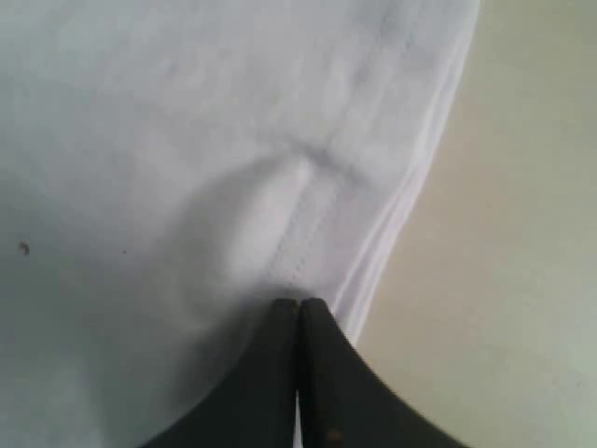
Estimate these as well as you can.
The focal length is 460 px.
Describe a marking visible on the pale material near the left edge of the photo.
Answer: A small dark speck
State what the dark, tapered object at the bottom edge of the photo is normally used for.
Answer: It looks like part of the gripper, which is normally used for grasping and holding things.
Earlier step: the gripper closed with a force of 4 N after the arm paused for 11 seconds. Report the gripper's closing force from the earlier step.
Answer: 4 N
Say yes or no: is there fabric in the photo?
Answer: Yes, a piece of pale fabric covers much of the view.
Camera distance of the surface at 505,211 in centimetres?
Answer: 13.2 centimetres
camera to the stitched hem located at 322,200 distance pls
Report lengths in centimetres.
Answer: 11.5 centimetres
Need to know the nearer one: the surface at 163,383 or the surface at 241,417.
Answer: The surface at 241,417
